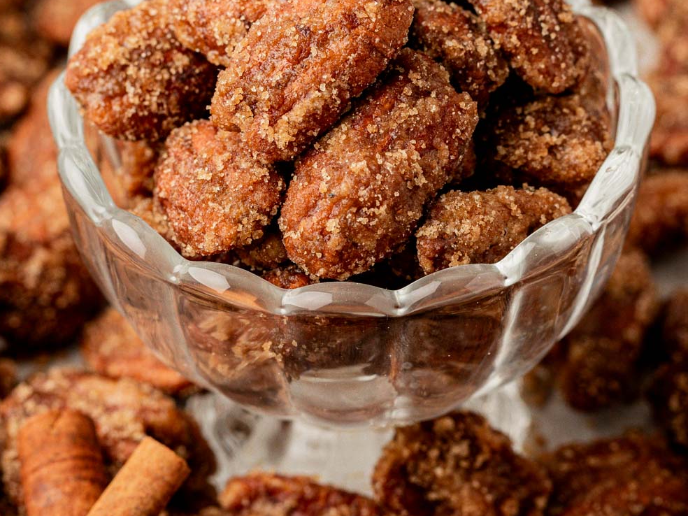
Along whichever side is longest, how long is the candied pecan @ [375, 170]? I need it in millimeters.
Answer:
34 mm
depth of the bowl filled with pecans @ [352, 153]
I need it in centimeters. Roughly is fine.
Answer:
31 cm
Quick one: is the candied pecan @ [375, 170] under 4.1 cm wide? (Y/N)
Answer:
Y
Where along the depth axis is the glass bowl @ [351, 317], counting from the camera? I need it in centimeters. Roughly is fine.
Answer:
31 cm
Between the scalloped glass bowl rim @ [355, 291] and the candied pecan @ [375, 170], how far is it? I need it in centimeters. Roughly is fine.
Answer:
2 cm
